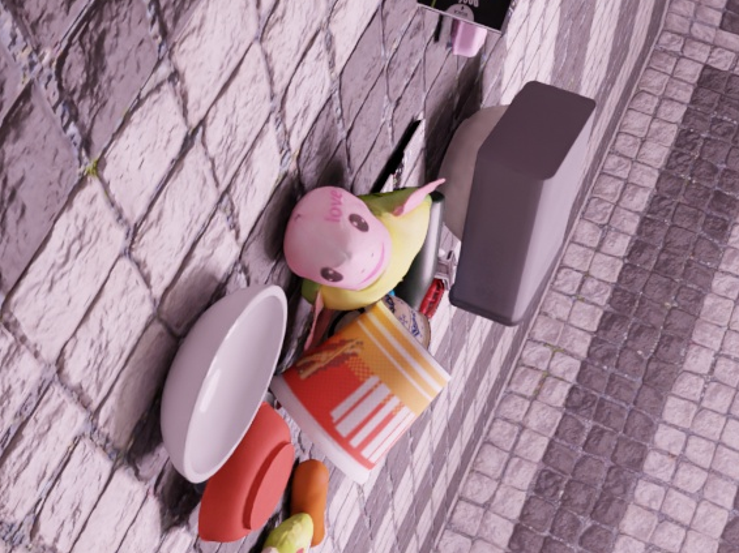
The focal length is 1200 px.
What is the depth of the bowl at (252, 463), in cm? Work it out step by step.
Endpoints: (286, 420), (202, 540)
Physical span ≈ 11.9 cm
Span in the image = √((286 - 202)² + (540 - 420)²) = 146 px
Distance = focal length × physical span / span in the image = 1200 × 11.9 / 146 = 97.8 cm
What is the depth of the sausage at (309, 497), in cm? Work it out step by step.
Endpoints: (317, 459), (311, 545)
Physical span ≈ 9.6 cm
Span in the image = √((317 - 311)² + (545 - 459)²) = 86 px
Distance = focal length × physical span / span in the image = 1200 × 9.6 / 86 = 134.0 cm
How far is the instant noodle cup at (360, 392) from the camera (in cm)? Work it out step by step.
Endpoints: (309, 440), (422, 338)
Physical span ≈ 13.5 cm
Span in the image = √((422 - 309)² + (440 - 338)²) = 152 px
Distance = focal length × physical span / span in the image = 1200 × 13.5 / 152 = 106.6 cm
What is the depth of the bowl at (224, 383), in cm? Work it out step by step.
Endpoints: (277, 285), (182, 476)
Physical span ≈ 15.1 cm
Span in the image = √((277 - 182)² + (476 - 285)²) = 213 px
Distance = focal length × physical span / span in the image = 1200 × 15.1 / 213 = 85.1 cm
